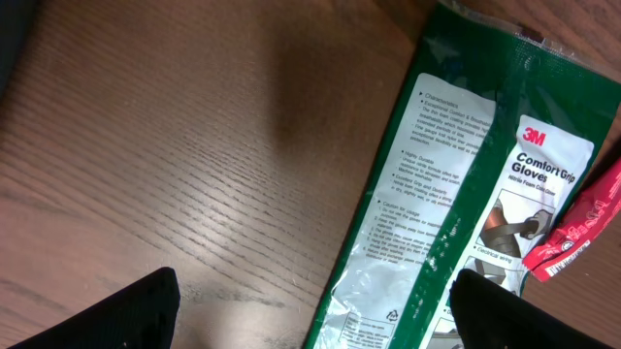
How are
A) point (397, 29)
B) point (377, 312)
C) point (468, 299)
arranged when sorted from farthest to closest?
point (377, 312)
point (397, 29)
point (468, 299)

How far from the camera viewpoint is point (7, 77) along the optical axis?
0.176 m

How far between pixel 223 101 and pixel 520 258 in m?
0.214

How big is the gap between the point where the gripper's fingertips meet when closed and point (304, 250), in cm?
11.6

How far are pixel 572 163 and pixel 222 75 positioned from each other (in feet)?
0.738

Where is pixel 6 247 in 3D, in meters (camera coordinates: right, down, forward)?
(-0.195, 0.046, 0.199)

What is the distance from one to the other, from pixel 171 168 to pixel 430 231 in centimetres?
16.7

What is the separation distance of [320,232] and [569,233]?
16.2 centimetres

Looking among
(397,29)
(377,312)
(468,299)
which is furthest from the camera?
(377,312)

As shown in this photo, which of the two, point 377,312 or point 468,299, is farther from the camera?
point 377,312

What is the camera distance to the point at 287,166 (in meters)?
0.198

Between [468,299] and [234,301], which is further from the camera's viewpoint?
[234,301]

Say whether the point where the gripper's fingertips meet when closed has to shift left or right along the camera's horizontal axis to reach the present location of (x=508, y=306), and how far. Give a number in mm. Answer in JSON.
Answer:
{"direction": "right", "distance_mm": 44}

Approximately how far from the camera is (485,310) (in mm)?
76

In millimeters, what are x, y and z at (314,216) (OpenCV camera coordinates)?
(1, 27, 205)

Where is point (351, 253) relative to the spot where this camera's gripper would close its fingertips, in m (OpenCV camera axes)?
(0.026, 0.017, 0.106)

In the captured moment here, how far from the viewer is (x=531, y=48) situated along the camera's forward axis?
0.614ft

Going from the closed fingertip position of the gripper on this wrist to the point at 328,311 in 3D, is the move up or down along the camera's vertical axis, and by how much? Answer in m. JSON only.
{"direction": "down", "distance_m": 0.057}

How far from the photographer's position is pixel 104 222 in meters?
0.199

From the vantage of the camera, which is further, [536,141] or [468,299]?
[536,141]

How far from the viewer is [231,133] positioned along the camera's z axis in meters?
0.191

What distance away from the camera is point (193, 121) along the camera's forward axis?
18.9cm

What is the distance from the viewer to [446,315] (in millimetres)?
210

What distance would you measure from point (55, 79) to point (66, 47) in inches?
0.77

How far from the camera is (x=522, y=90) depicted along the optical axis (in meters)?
0.188

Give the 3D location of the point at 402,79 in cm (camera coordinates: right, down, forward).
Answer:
(5.4, -5.8, 19.0)
